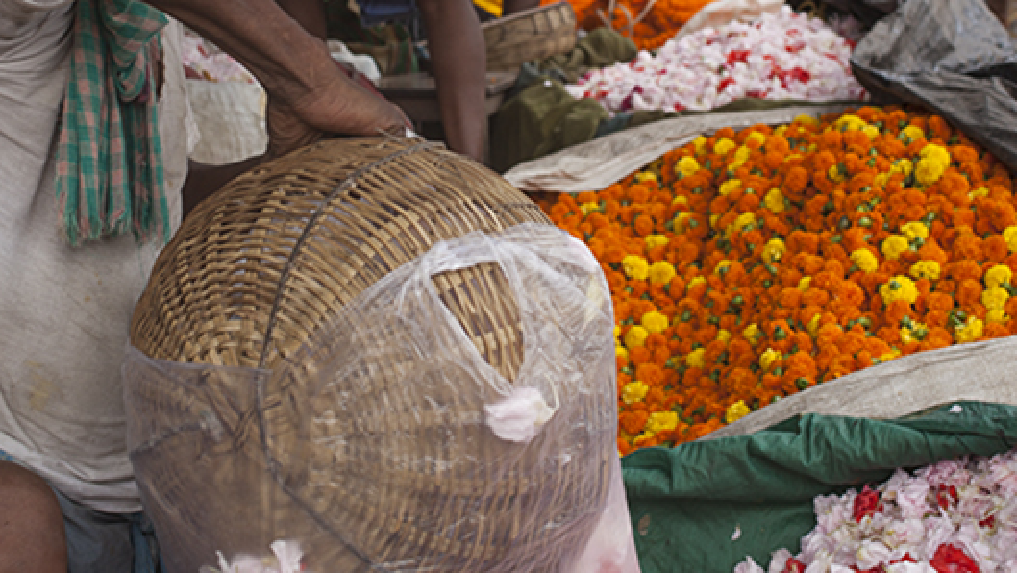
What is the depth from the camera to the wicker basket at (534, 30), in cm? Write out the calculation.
Edges: (485, 50), (575, 21)
Real size parallel to the image plane ≈ 29.4 cm
Size in pixels = √((575 − 485)² + (50 − 21)²) = 95 px
Focal length ≈ 1400 px
Depth = focal length × real size / size in pixels = 1400 × 29.4 / 95 = 433.3 cm
